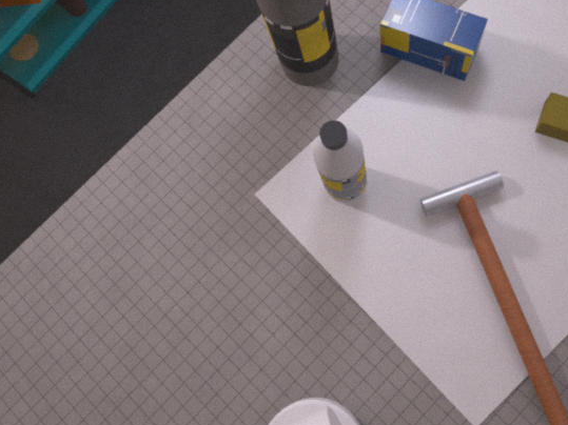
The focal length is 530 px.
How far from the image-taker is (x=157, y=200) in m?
0.80

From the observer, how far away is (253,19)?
1605mm

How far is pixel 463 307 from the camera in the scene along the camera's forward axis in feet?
2.22

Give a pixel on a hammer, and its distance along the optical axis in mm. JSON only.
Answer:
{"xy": [501, 284], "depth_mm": 651}

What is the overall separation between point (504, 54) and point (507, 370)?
1.471 feet

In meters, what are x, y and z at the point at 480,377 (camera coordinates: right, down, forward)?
(0.251, 0.212, 0.653)

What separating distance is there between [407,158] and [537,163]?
18.0 centimetres

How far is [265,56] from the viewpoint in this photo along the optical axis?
0.82 metres

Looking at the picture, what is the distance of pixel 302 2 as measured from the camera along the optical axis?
60.9 cm

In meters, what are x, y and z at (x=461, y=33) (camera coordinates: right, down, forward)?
(0.237, -0.240, 0.692)

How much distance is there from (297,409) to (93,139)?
46.97 inches

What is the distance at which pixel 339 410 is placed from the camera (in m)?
0.65

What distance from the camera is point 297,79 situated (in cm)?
78.3

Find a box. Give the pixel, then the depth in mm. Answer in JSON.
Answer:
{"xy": [431, 34], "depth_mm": 699}

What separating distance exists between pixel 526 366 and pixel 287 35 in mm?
511

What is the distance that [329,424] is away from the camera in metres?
0.53
